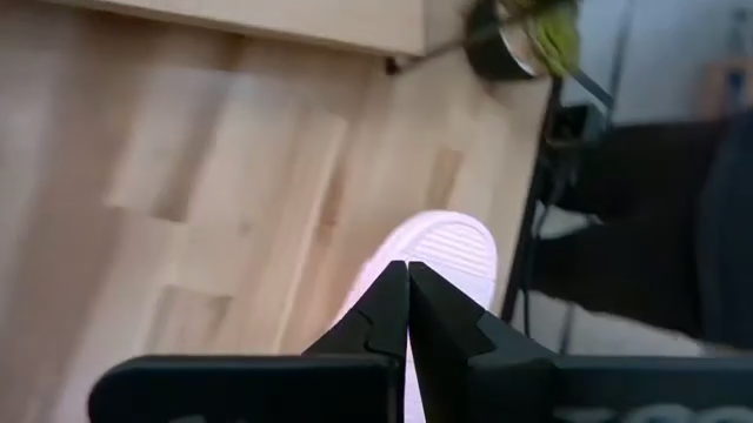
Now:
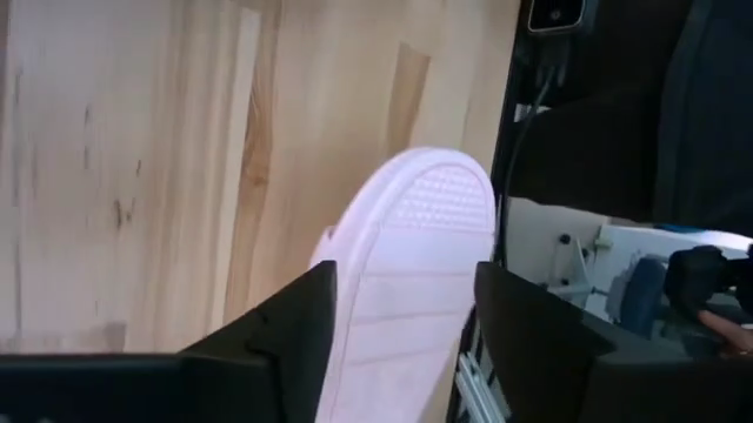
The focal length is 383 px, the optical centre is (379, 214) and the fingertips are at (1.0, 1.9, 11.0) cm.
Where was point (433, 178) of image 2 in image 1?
[445, 230]
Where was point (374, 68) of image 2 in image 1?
[419, 159]
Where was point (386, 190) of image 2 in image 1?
[408, 234]
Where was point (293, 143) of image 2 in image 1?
[357, 201]
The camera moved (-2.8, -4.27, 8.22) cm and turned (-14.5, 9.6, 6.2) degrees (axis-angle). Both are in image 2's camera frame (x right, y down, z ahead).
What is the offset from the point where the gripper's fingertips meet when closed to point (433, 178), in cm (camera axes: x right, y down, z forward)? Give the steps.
Match in image 1: (445, 230)
Lens distortion: small
Without the rotation = (445, 230) rotated by (14.5, -9.6, -6.2) degrees = (377, 128)
Shift in x = 377 - 433 = -56 px
Pixels from centre = 377 - 379 = -2 px
Depth = (focal length * move right - pixels from centre * move ahead) / shift = (383 * (-2.8) - (-2) * 8.22) / (-56) = (-1072.4 - (-16.44)) / (-56) = -1055.96 / (-56) = 18.9 cm
Right of the camera = (x - centre x) * depth / focal length = (433 - 379) * 18.9 / 383 = 2.7 cm
Down from the camera = (y - centre y) * depth / focal length = (178 - 214) * 18.9 / 383 = -1.8 cm
From the fingertips = (right, down, depth) - fingertips = (2.7, -1.8, 18.9) - (1.0, 1.9, 11.0) = (1.7, -3.7, 7.9) cm
Between the fingers? no
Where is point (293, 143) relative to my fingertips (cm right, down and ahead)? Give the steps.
Match in image 1: (357, 201)
Lens distortion: small
Without the rotation = (357, 201) rotated by (14.5, -9.6, -6.2) degrees = (282, 106)
Shift in y = 106 - 143 = -37 px
Pixels from centre = 106 - 214 = -108 px
Depth = (focal length * move down - pixels from centre * move ahead) / shift = (383 * (-4.27) - (-108) * 8.22) / (-37) = (-1635.41 - (-887.76)) / (-37) = -747.65 / (-37) = 20.2 cm
Right of the camera = (x - centre x) * depth / focal length = (293 - 379) * 20.2 / 383 = -4.5 cm
Down from the camera = (y - centre y) * depth / focal length = (143 - 214) * 20.2 / 383 = -3.7 cm
From the fingertips = (right, down, depth) - fingertips = (-4.5, -3.7, 20.2) - (1.0, 1.9, 11.0) = (-5.5, -5.6, 9.2) cm
Between the fingers? no
